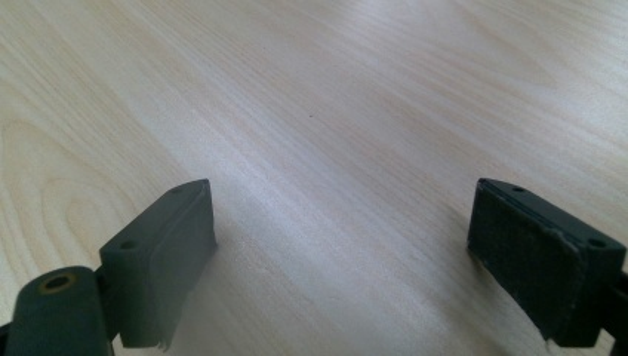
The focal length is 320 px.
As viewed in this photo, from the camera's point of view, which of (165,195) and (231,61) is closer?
(165,195)

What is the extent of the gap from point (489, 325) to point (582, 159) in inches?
2.87

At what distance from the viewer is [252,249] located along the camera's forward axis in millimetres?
102

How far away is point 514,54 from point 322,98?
0.294 feet

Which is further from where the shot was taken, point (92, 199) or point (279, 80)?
point (279, 80)

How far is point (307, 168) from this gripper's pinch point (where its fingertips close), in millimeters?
15

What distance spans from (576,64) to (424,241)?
4.37 inches

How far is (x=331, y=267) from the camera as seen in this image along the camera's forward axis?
3.90 inches

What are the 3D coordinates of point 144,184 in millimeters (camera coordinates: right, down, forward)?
(-59, 2, 113)

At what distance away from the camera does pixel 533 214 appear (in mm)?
67

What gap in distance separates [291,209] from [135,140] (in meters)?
0.067

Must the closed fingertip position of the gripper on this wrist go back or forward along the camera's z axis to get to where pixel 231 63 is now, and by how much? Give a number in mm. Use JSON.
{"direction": "forward", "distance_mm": 28}

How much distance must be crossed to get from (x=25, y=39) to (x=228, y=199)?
0.133 m

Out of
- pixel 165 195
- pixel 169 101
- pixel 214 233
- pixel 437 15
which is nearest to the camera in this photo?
pixel 165 195

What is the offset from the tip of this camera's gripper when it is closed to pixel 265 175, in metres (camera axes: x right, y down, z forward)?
(-0.026, -0.007, 0.002)

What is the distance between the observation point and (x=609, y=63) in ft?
0.455

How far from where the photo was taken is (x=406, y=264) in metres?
0.099

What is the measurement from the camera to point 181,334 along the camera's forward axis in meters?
0.091

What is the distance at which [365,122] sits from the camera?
0.409 ft

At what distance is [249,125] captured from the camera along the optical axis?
0.409 ft

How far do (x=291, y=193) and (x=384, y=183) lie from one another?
3.3cm

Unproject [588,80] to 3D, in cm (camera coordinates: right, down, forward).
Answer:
(11.5, -4.1, 13.4)

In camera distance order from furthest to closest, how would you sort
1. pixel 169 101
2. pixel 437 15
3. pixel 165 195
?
pixel 437 15, pixel 169 101, pixel 165 195

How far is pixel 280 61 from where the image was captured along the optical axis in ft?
0.463

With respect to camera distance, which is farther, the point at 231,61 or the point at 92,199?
the point at 231,61

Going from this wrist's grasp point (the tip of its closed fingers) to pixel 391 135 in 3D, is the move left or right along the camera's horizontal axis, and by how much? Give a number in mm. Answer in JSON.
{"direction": "right", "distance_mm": 21}

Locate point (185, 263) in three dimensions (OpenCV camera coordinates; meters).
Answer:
(-0.030, 0.020, 0.075)
